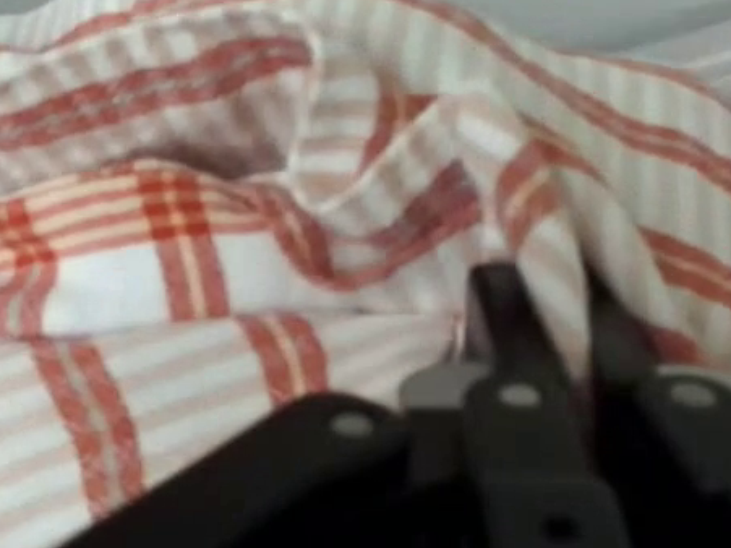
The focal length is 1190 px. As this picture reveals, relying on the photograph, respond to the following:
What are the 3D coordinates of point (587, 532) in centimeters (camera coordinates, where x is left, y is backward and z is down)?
(-1.8, -9.8, 2.1)

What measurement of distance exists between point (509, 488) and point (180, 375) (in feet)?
0.245

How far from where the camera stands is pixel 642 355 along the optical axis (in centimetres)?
14.2

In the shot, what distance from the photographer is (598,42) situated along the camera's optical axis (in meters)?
0.321

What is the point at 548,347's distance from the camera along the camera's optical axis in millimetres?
143

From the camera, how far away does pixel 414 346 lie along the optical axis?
170 millimetres

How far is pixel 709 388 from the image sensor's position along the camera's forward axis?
13.1cm

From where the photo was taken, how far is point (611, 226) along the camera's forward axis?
16.4 cm

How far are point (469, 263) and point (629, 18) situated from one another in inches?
6.46

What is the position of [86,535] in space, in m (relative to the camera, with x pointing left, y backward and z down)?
(0.024, -0.103, 0.022)

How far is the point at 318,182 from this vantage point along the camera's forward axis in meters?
0.174

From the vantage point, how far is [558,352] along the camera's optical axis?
0.145 metres

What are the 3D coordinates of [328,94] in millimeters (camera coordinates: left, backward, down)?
(6, -173, -26)

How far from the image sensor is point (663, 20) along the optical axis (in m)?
0.311

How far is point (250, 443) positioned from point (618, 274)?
0.065 m
